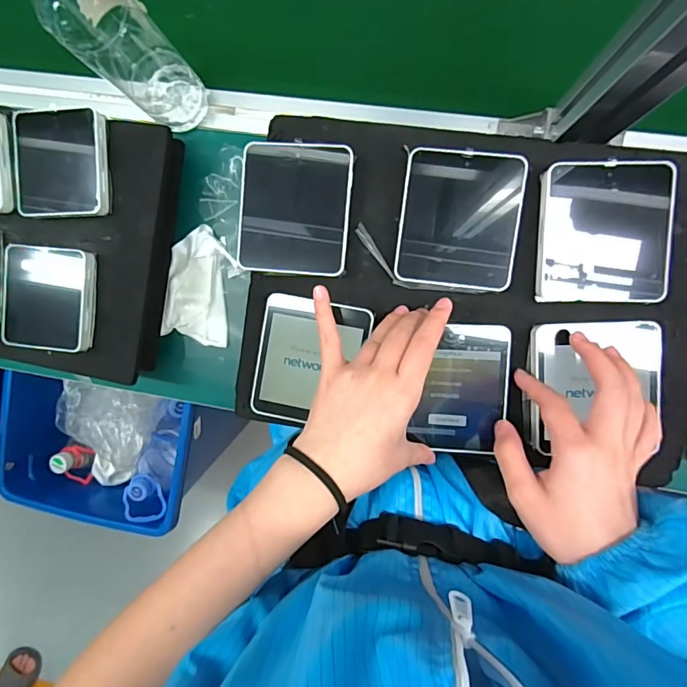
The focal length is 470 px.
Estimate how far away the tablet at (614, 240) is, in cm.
33.4
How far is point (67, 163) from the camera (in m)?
0.43
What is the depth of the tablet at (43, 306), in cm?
45.3
